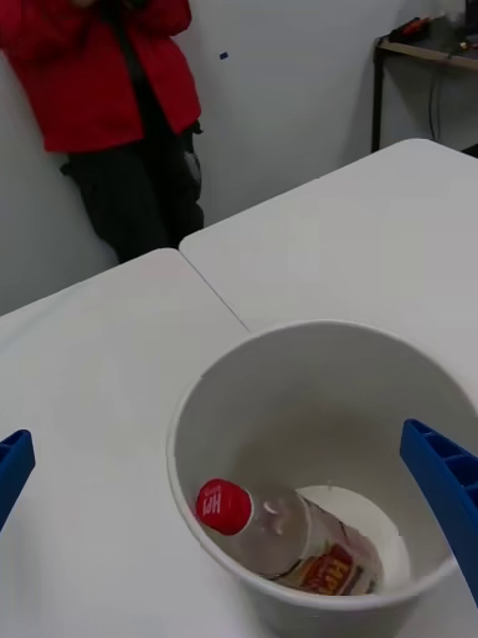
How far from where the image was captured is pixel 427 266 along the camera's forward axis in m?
0.761

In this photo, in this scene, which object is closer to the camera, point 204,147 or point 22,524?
point 22,524

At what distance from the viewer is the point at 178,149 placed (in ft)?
4.809

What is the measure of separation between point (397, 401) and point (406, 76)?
211.8cm

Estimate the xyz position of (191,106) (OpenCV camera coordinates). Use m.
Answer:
(-0.137, -0.620, 1.389)

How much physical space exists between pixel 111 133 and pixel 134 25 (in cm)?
27.3

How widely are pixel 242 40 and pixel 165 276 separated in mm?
1207

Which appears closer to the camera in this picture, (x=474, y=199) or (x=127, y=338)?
(x=127, y=338)

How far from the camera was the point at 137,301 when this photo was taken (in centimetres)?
80.1

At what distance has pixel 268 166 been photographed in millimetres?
2001

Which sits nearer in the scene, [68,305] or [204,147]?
[68,305]

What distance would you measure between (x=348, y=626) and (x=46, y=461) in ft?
1.385

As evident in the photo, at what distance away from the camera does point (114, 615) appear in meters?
0.465

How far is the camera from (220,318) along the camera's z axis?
74.4cm

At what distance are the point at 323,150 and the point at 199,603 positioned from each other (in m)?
1.956

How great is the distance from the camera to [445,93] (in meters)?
2.257

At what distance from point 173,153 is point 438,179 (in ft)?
2.702

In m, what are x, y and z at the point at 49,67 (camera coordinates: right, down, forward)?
(-0.475, -0.631, 1.170)

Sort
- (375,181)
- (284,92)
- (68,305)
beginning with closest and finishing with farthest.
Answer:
(68,305) < (375,181) < (284,92)

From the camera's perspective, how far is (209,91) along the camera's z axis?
1685 mm

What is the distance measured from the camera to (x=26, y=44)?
3.512ft

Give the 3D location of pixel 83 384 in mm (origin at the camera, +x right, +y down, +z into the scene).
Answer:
(-219, 92, 684)

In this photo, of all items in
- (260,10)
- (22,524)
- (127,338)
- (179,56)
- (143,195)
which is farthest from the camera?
(260,10)
